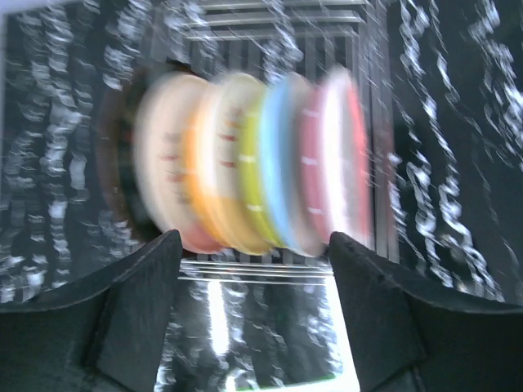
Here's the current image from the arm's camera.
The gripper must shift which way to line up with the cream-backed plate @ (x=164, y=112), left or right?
Left!

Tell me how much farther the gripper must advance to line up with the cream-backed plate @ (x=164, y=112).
Around 0.188 meters forward.

